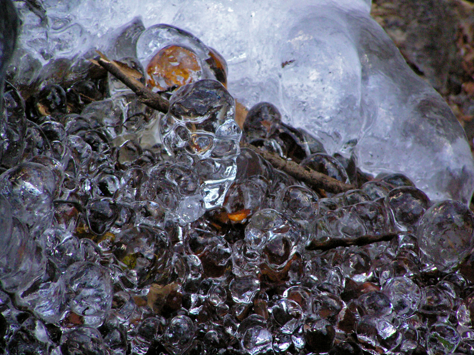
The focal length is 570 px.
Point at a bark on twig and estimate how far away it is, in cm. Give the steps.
Pixel: (269, 156)
Edges: (93, 61), (345, 191)
Size in the image = sqrt((345 - 93)^2 + (191 - 61)^2) = 284 px
True size ≈ 11.5 cm
Depth = focal length * true size / size in the image = 570 * 11.5 / 284 = 23.1 cm
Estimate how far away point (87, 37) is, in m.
0.261
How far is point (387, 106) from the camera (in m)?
0.281
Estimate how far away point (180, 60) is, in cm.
24.2
